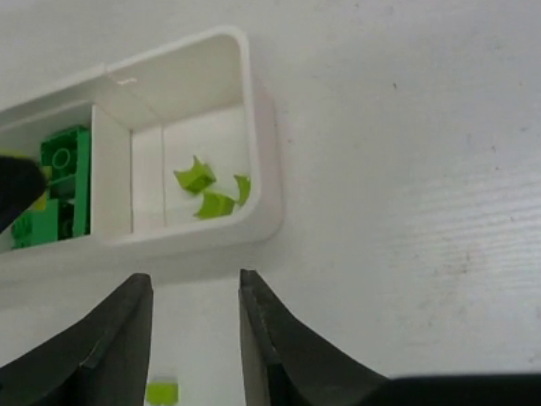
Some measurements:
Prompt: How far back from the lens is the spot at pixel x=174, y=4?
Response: 13.9 inches

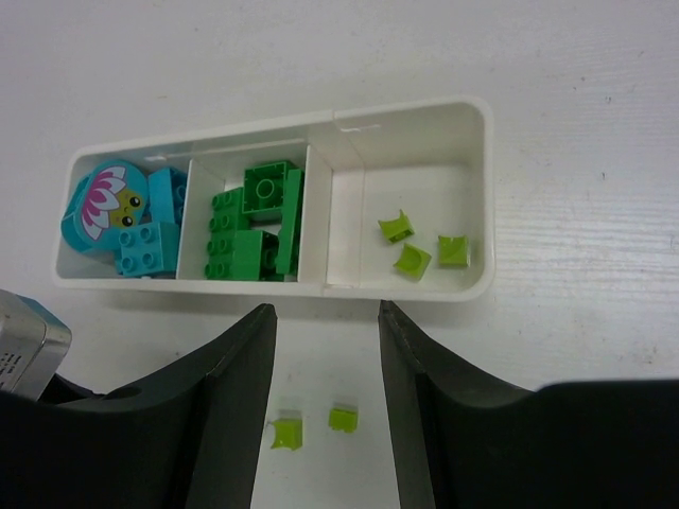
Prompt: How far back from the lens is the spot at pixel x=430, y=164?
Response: 10.2 inches

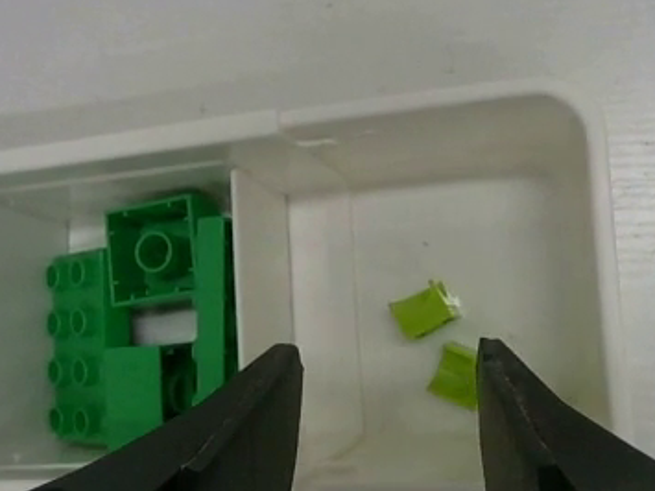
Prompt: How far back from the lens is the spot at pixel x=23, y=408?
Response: 9.6 inches

